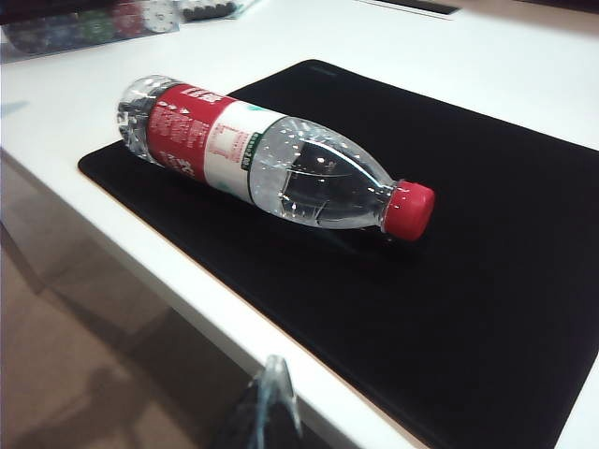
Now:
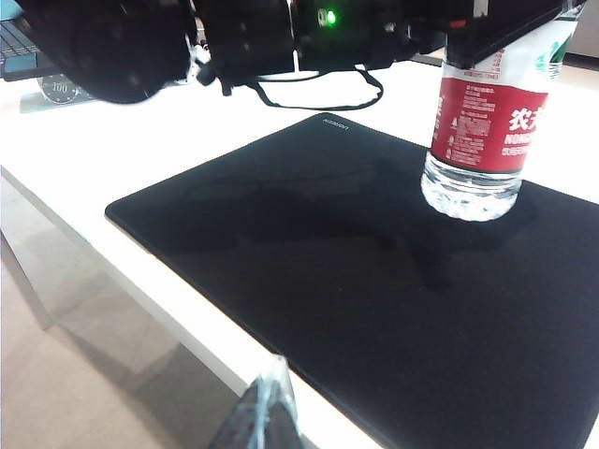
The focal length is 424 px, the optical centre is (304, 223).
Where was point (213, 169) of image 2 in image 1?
hidden
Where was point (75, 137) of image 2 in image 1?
[46, 88]
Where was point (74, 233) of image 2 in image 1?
[46, 189]
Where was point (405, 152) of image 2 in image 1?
[398, 99]
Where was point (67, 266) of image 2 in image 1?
[56, 230]
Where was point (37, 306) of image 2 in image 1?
[28, 270]
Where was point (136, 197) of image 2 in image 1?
[110, 150]
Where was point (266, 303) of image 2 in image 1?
[249, 257]
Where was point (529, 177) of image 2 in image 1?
[527, 124]
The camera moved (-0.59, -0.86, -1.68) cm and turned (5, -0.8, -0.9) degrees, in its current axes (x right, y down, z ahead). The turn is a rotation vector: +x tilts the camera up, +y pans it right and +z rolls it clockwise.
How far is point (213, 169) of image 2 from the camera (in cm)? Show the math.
Same point in image 1: hidden, so can't triangulate
Estimated depth ≈ 41.5 cm
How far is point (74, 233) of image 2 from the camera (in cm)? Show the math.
Same point in image 1: (46, 189)
Lens distortion: small
With the camera's turn undone = (46, 189) rotated by (-5, 0.8, 0.9) degrees = (55, 222)
Parallax in x = 55 - 74 = -19 px
Pixels from centre = 55 - 304 = -249 px
Depth = (focal length · move right - pixels from centre · move ahead) / parallax = (424 · (-0.59) - (-249) · (-1.68)) / (-19) = (-250.16 - 418.32) / (-19) = -668.48 / (-19) = 35.2 cm
